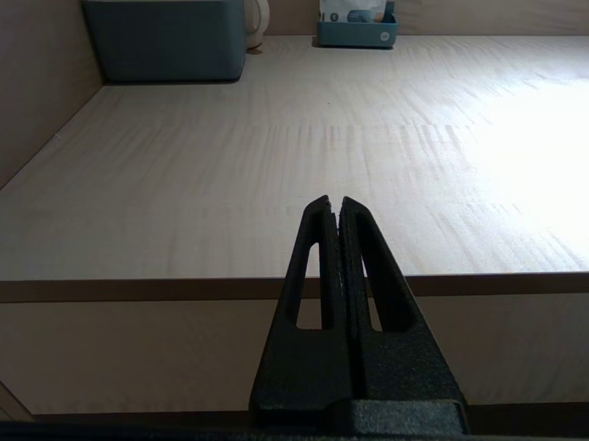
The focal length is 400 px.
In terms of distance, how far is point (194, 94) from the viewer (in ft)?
1.288

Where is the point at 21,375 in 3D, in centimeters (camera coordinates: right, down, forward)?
(-18.1, 10.3, 25.9)

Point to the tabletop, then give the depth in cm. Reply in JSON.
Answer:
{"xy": [335, 122], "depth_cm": 35.0}

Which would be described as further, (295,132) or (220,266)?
(295,132)

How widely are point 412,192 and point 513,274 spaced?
86mm

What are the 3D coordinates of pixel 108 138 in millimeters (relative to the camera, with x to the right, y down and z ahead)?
(-152, -68, 326)

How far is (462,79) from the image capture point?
0.435 metres

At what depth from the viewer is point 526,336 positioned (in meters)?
0.244

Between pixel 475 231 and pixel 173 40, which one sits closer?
pixel 475 231

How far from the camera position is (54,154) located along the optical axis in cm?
30.6

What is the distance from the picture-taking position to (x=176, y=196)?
26.7 centimetres

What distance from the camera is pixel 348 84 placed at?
1.376 feet

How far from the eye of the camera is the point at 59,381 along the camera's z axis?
0.264 m

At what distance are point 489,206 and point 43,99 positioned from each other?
0.343m

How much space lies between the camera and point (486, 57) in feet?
1.616

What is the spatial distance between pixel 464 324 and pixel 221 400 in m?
0.174
